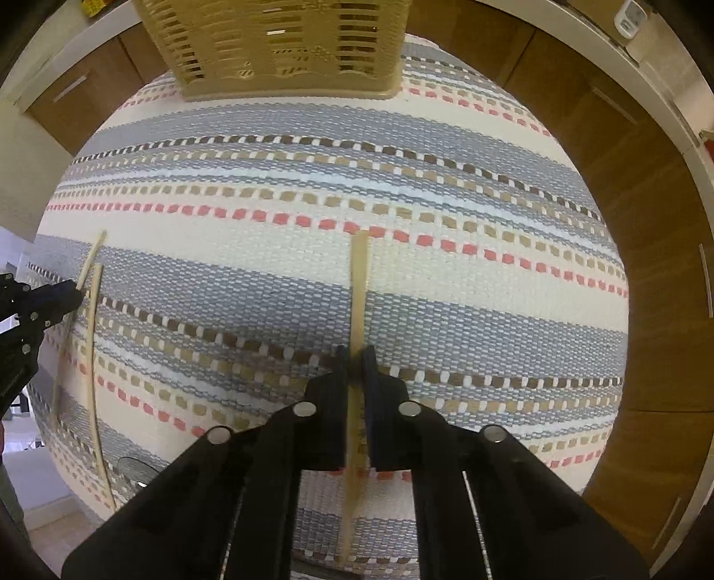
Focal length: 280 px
- Looking at this photo, what's the depth of the point at column 558, row 202? Use mm. Leave out the unit.
= 149
- Find the difference in distance from the camera, the point at column 235, row 152 versus the point at column 501, row 390. Use mm. Leave out the unit.
= 23
- What depth would a depth sensor at the camera report for the point at column 402, row 293? Use mm. Leave out the unit.
= 135
- How far is the point at column 460, row 351 from me, looking through this camera? Use mm. Leave out the unit.
= 130
- What depth does the camera see the point at column 149, row 184 at? Use mm. Leave out the unit.
= 146
- I'd like the distance from the camera to the point at column 301, row 169. Use mm. Leave out the unit.
= 147
- Distance from the point at column 149, row 184 to the point at column 402, row 293? Use mm. Leave out the unit.
= 189
